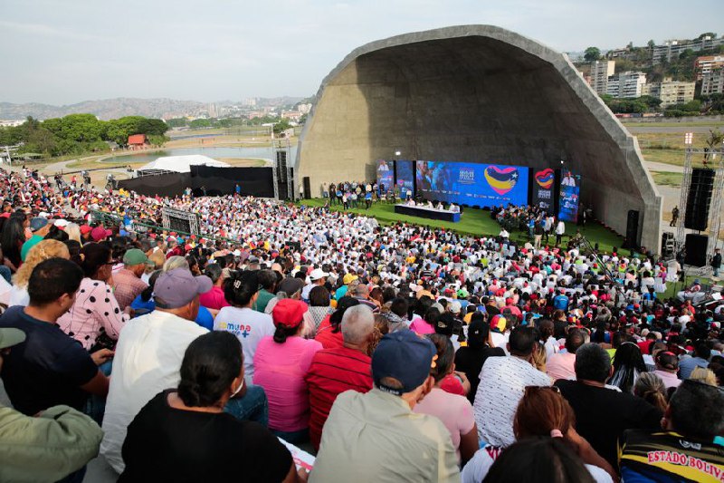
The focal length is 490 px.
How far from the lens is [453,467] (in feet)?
7.17

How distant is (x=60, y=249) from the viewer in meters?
4.51

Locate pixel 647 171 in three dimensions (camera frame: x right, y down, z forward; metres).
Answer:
(11.02, -2.69, 18.78)

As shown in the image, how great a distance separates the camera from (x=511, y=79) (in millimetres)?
25719

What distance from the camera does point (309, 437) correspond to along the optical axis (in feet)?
12.2

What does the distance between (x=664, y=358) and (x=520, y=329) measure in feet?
8.07

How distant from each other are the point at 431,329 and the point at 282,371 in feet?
9.21

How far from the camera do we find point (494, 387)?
3578 mm

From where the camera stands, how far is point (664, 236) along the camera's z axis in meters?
18.8

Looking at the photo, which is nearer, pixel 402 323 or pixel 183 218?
pixel 402 323

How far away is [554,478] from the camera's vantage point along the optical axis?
1.58 m

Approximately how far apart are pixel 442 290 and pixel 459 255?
5.11 meters

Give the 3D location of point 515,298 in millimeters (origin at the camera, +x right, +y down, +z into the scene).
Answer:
(3763, 1398, 11938)

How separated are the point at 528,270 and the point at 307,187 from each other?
72.2 feet

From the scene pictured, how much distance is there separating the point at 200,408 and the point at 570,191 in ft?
77.8

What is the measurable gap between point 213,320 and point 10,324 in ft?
6.68

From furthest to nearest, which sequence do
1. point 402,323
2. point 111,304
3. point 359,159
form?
point 359,159 > point 402,323 > point 111,304

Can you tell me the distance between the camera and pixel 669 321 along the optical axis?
10695mm

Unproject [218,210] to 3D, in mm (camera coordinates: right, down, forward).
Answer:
(-7493, -1607, 25422)

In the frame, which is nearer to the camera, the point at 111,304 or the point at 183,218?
the point at 111,304

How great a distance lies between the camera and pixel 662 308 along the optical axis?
11906 mm

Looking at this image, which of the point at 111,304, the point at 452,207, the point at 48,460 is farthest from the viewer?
the point at 452,207

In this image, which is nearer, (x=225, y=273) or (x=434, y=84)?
(x=225, y=273)
